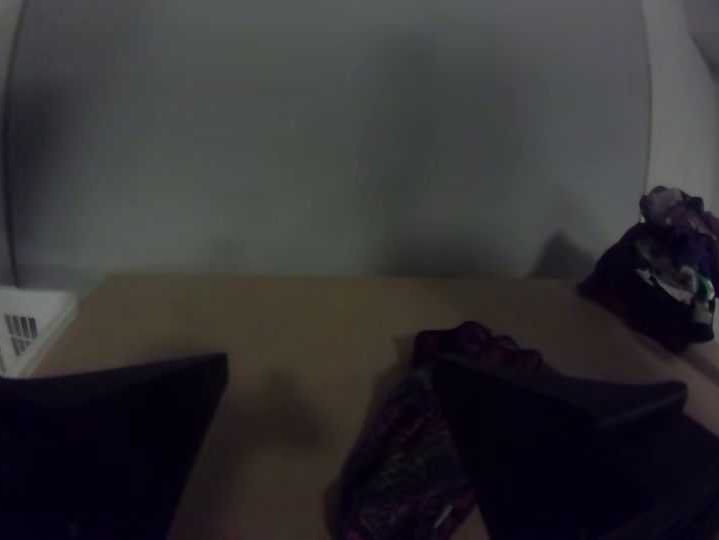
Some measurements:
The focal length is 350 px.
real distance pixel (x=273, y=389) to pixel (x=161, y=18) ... 64 cm
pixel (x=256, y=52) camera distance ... 50 cm
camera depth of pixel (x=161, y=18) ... 42 cm
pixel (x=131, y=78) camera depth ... 45 cm
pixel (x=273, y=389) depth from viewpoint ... 28 cm
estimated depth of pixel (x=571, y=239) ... 86 cm
